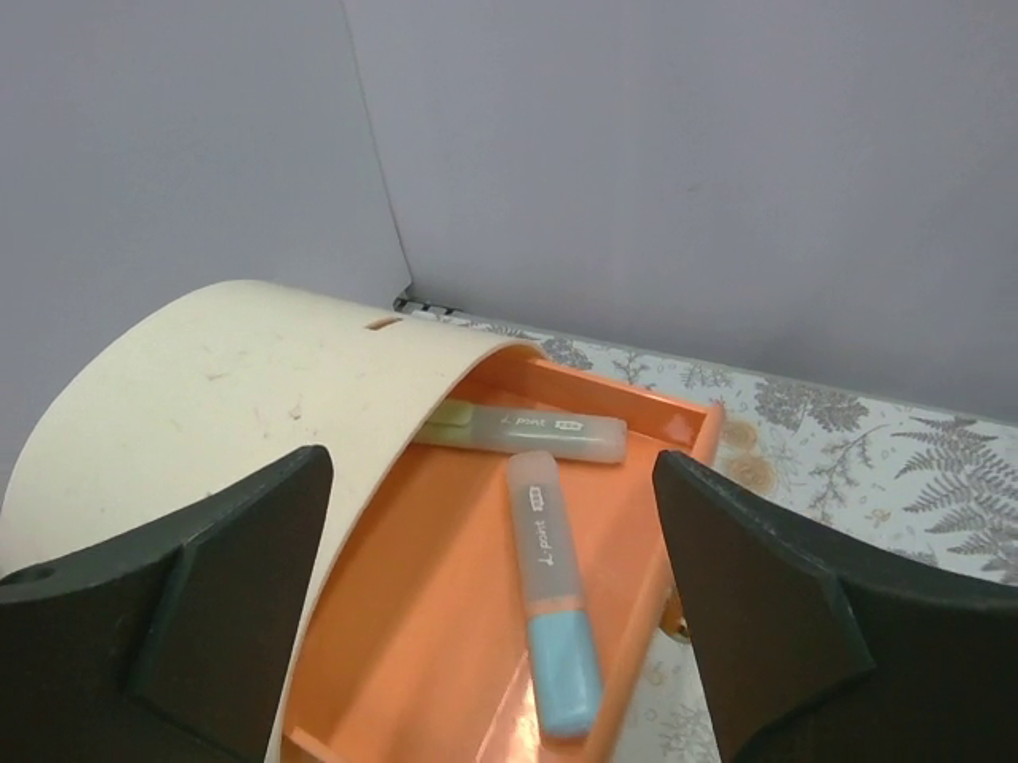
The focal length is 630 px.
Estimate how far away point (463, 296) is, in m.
0.696
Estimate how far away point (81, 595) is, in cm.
6.3
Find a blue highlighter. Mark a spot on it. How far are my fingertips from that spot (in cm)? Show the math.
Where the fingertips would meet: at (490, 462), depth ≈ 14.9 cm
Blue highlighter: at (560, 636), depth ≈ 22.4 cm
Ahead = object depth - fingertip depth = 22.4 - 14.9 = 7.5 cm
Right of the fingertips ≈ 2.5 cm
Down from the fingertips ≈ 7.2 cm
Total distance = √(ahead² + right² + down²) = √(7.5² + 2.5² + 7.2²) = 10.7 cm
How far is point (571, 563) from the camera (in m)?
0.247
